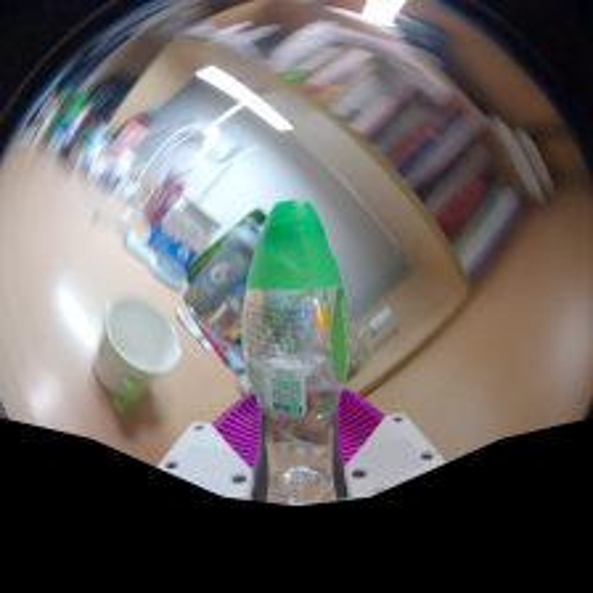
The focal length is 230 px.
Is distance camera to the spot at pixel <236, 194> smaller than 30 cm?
Nope

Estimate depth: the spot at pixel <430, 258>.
42.6 cm

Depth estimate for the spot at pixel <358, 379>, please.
43.1 cm

